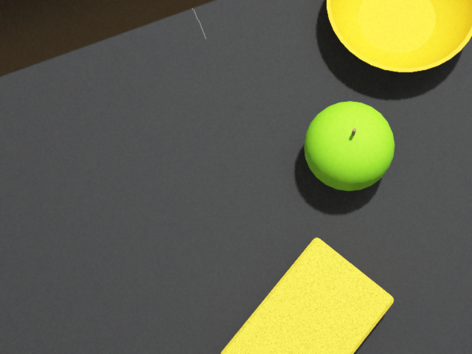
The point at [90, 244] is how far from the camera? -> 581 millimetres
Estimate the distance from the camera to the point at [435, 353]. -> 550 millimetres
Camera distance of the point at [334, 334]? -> 531 millimetres
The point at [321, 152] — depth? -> 537 millimetres
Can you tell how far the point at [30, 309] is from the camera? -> 571 millimetres
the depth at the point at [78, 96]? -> 611 millimetres
